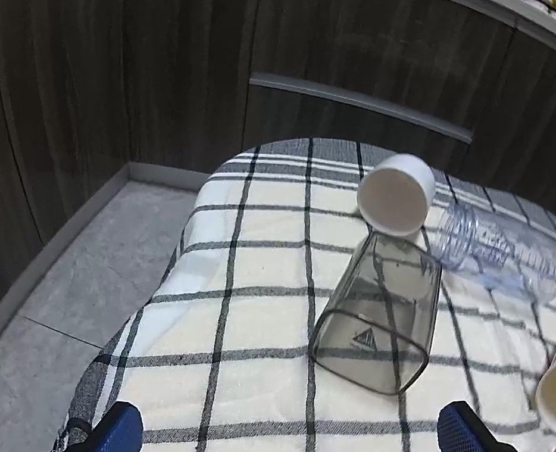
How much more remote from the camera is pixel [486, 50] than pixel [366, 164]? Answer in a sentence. The gap is 252 mm.
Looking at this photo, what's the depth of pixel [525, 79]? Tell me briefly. Somewhere near 701 mm.
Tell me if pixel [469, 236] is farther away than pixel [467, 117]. no
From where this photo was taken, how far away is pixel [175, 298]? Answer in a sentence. I'd say 246 mm.
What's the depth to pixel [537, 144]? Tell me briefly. 780 mm.
